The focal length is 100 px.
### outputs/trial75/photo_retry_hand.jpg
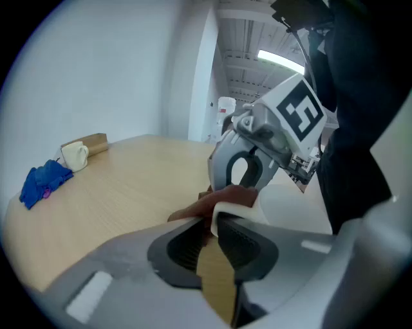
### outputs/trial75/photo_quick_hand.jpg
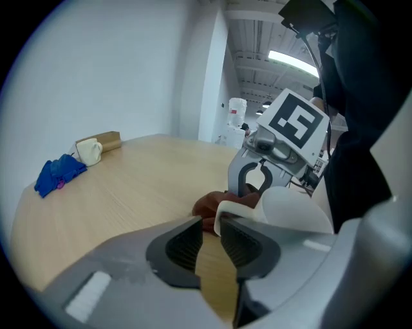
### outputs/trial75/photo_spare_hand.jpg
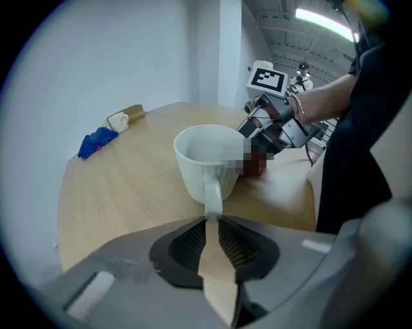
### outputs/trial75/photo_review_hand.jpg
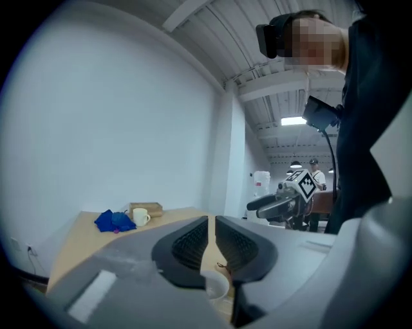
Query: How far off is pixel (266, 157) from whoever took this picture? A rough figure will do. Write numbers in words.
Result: three hundred thirty-two centimetres
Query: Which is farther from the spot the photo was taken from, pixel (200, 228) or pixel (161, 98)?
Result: pixel (161, 98)
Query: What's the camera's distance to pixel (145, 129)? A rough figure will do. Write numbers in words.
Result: sixty-six centimetres
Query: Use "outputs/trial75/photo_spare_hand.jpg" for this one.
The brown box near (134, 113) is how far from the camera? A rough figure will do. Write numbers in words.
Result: forty-seven centimetres
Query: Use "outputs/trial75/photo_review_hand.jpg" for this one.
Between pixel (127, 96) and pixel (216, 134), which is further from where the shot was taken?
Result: pixel (216, 134)
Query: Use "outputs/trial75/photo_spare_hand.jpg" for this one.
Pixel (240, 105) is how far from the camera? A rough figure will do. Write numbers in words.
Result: one hundred twenty-two centimetres
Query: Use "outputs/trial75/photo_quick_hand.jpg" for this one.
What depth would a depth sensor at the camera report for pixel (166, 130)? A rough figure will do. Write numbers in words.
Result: eighty-three centimetres
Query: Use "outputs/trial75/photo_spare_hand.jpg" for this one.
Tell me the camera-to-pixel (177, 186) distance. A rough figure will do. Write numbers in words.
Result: eighteen centimetres
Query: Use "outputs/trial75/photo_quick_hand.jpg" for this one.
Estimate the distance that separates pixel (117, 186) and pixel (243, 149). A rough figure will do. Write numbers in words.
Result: thirty centimetres
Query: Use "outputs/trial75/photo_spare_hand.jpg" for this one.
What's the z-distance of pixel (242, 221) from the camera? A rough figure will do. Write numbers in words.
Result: nine centimetres
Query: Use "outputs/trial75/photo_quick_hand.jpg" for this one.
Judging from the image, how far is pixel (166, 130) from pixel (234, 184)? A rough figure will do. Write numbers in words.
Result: eighty-eight centimetres
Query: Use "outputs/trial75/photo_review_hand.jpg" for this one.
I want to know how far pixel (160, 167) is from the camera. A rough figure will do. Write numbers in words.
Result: seventy-six centimetres
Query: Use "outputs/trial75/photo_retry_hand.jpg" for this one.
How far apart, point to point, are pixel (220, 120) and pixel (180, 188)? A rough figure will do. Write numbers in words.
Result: one hundred twenty-three centimetres
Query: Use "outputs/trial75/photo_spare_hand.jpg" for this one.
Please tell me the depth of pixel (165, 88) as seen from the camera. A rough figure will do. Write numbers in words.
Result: sixty-two centimetres
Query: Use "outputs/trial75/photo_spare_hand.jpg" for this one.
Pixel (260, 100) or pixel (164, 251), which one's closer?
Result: pixel (164, 251)
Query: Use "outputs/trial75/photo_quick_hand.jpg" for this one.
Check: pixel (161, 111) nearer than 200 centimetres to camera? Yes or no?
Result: yes
